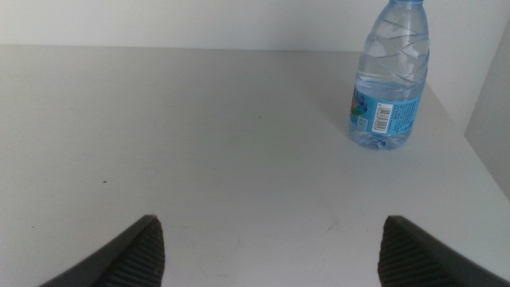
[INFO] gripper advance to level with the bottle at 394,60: 0.233 m
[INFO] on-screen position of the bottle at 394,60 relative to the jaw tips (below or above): Above
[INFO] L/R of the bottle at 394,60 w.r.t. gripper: Right
